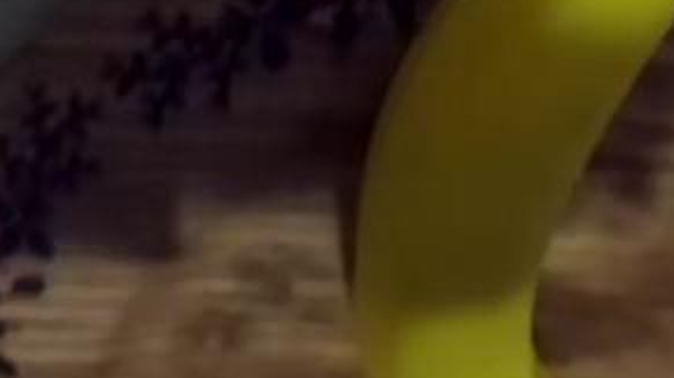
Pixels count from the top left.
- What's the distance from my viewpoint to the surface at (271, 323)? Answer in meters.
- Close to 0.196 m.
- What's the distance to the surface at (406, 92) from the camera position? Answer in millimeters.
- Somewhere near 159 mm.
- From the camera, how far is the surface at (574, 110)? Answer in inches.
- 5.9 in from the camera.
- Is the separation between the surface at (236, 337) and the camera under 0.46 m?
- Yes
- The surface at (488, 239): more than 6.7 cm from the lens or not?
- Yes
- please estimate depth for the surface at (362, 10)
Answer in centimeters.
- Somewhere near 16.6 cm.
